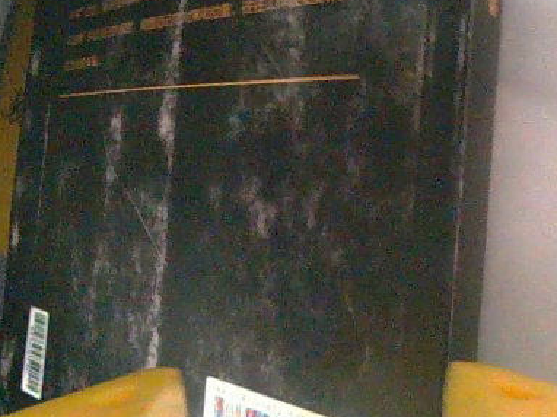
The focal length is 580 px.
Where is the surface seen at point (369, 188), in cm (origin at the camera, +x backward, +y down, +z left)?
(-10.3, -0.4, -1.6)

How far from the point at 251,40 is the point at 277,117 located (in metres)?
0.020

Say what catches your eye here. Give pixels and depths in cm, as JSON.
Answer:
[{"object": "black book", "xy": [274, 162], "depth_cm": 11.7}]

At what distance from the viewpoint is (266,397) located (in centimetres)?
11.0

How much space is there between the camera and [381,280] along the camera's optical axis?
0.330 ft

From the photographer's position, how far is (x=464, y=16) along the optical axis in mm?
96

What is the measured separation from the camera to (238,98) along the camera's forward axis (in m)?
0.125

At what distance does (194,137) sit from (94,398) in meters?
0.068

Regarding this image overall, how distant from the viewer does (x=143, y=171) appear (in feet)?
0.474

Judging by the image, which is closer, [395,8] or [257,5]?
[395,8]

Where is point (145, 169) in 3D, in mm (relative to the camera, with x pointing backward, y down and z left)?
(-144, -10, 33)

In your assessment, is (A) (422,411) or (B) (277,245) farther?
(B) (277,245)

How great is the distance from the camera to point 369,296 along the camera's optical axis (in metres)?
0.102

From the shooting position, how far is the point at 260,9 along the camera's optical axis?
0.124m

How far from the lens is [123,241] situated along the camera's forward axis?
0.482ft

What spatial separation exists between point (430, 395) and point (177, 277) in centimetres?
6.3

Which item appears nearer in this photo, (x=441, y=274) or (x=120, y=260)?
(x=441, y=274)

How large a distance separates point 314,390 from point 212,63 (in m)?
0.074
